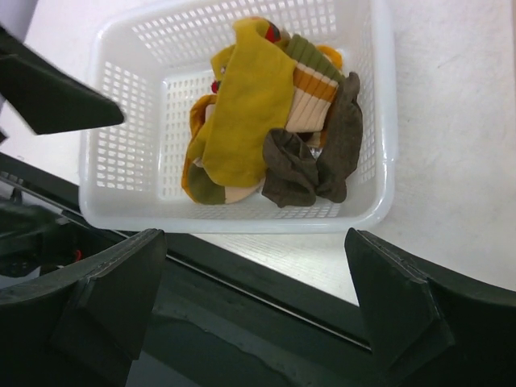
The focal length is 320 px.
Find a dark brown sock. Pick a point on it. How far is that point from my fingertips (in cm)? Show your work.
Where the fingertips would meet: pixel (250, 232), depth ≈ 14.9 cm
Dark brown sock: pixel (337, 161), depth ≈ 34.2 cm
Ahead = object depth - fingertip depth = 34.2 - 14.9 = 19.3 cm
Right of the fingertips ≈ 9.0 cm
Down from the fingertips ≈ -5.2 cm
Straight-line distance = √(ahead² + right² + down²) = √(19.3² + 9.0² + (-5.2)²) = 21.9 cm
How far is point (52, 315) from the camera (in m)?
0.07
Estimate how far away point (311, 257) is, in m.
0.39
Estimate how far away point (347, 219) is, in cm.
27.5
